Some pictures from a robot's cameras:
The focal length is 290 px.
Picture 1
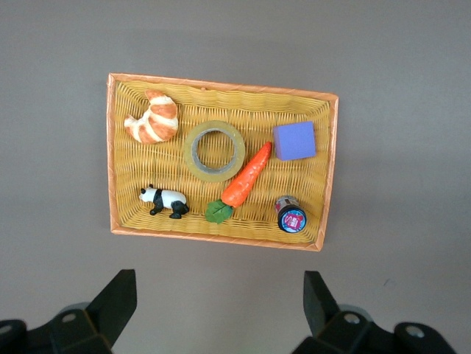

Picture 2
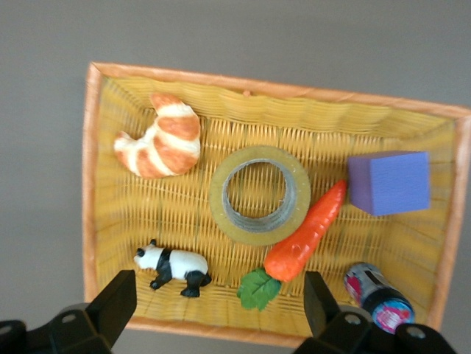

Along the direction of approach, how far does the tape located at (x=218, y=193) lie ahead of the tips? ~0.150 m
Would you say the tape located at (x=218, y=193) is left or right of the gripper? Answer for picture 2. left
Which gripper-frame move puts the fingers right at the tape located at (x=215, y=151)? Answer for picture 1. left 0.035 m / up 0.083 m / forward 0.405 m
